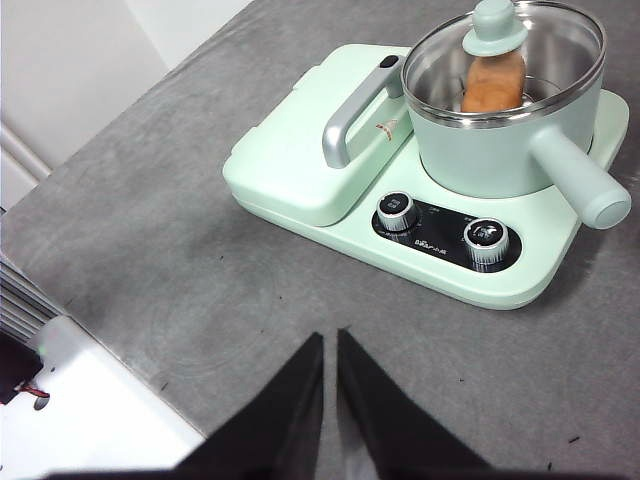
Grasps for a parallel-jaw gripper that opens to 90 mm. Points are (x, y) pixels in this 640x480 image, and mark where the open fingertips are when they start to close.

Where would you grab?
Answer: [[374, 200], [431, 221]]

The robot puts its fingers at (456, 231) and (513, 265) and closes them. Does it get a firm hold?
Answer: Yes

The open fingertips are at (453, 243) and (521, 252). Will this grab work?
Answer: Yes

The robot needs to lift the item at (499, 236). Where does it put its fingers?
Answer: [[452, 247], [524, 241]]

